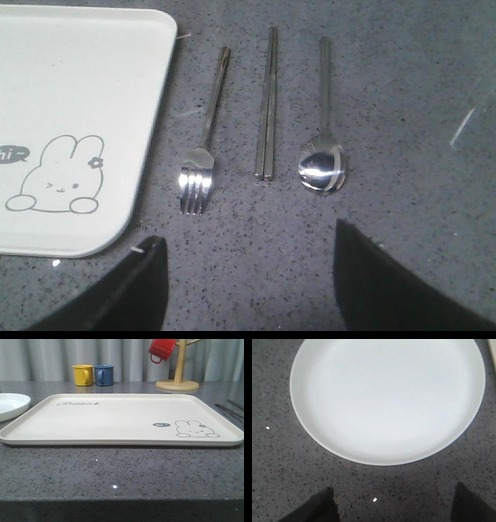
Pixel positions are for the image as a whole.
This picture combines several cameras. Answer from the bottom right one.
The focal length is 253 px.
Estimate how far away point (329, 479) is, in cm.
23.0
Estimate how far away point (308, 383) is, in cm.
25.5
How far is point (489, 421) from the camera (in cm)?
24.2
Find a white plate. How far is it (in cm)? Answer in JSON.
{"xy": [387, 392], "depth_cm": 25.7}
